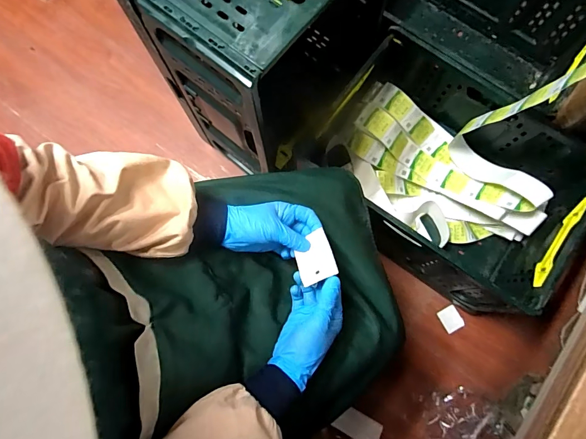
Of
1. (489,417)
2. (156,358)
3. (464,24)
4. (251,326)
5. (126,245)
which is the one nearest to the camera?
(156,358)

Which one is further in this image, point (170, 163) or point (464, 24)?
point (464, 24)

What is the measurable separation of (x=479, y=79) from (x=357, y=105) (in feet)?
0.973

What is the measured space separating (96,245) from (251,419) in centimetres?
25.6

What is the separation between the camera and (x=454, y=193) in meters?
0.995

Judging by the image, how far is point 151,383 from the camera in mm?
375

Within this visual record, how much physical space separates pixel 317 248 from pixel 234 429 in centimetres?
23.2

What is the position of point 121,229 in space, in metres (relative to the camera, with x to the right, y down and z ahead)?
(-0.192, 0.011, 0.415)

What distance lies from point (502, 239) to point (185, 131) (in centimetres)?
96.6

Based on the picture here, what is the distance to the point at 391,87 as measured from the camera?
0.933m

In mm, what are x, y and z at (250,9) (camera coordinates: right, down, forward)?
(-60, -302, 522)

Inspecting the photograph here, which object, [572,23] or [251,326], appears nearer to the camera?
[251,326]

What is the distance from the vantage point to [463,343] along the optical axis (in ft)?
3.182

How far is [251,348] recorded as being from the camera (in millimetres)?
479

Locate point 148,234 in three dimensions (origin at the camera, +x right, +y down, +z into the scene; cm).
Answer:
(-17.0, 1.7, 43.5)

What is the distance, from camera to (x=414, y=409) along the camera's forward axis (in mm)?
939

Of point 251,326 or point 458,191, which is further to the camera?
point 458,191

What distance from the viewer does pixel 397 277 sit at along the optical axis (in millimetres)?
1008

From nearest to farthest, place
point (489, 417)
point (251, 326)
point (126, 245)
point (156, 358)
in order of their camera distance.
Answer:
1. point (156, 358)
2. point (126, 245)
3. point (251, 326)
4. point (489, 417)

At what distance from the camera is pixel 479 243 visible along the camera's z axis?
3.354ft

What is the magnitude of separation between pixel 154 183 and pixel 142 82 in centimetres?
85.9

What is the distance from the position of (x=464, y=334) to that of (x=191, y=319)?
81.7cm

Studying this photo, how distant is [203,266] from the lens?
1.572 ft
